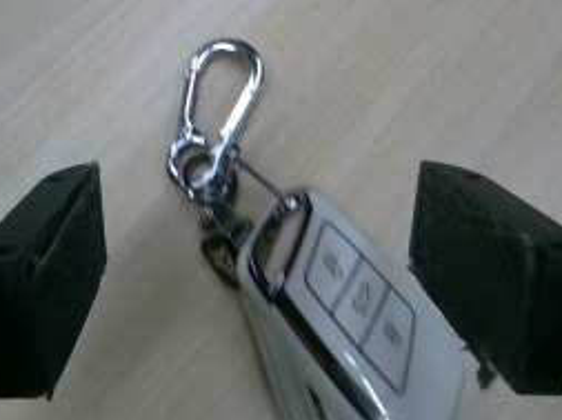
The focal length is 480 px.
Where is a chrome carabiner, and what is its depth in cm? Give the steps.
Pixel: (196, 163)
Edges: (192, 199), (234, 40)
Size in pixels = sqrt((234 - 192)**2 + (199 - 40)**2) = 164 px
Real size ~ 5.1 cm
Distance from the camera = focal length * real size / size in pixels = 480 * 5.1 / 164 = 14.9 cm
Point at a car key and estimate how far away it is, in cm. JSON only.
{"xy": [354, 336], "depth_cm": 11.2}
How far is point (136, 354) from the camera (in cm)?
13.5
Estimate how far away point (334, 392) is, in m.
0.109
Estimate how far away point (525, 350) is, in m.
0.066
